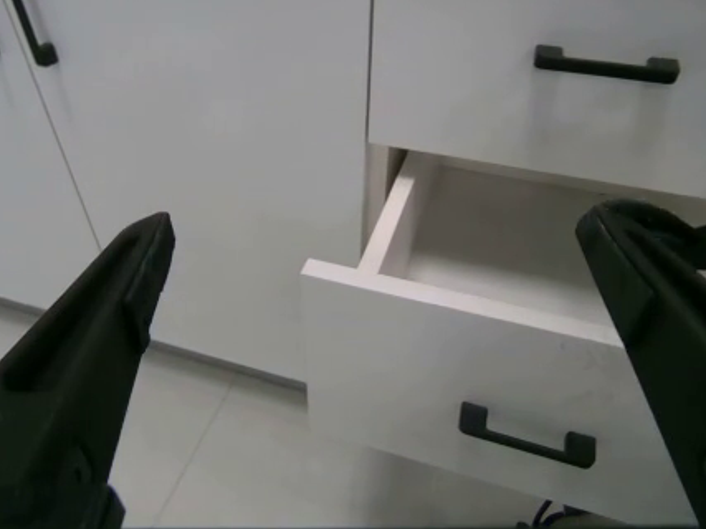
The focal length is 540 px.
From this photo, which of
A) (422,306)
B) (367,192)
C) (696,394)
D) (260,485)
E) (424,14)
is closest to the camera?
(696,394)

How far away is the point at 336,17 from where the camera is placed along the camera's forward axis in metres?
0.461

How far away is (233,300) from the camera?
734 millimetres

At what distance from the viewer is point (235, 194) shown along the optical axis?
2.018 feet

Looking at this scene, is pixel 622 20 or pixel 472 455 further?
pixel 472 455

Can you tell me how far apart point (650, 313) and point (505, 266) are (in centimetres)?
56.9

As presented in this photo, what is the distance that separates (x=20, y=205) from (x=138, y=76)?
0.320 metres

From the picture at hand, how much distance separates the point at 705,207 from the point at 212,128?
51.0cm

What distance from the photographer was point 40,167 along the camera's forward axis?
0.676 meters

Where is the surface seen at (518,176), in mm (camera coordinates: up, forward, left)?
(123, 756, -228)

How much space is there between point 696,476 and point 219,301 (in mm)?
697

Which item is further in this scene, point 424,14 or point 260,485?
point 260,485

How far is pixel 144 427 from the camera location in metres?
0.857

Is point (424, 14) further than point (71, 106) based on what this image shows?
No

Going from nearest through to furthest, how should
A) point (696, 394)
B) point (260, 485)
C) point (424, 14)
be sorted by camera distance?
point (696, 394) → point (424, 14) → point (260, 485)

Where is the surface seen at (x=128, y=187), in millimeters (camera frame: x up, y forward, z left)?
(94, 656, 275)

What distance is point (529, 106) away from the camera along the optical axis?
46.6 centimetres

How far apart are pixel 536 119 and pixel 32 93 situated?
54.3 centimetres

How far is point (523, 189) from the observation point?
746mm

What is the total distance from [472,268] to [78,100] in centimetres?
48.8

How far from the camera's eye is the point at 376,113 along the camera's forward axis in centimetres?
50.8

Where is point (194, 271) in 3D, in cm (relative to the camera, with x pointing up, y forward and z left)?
(-1.0, 72.1, 21.3)

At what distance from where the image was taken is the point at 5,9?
544mm
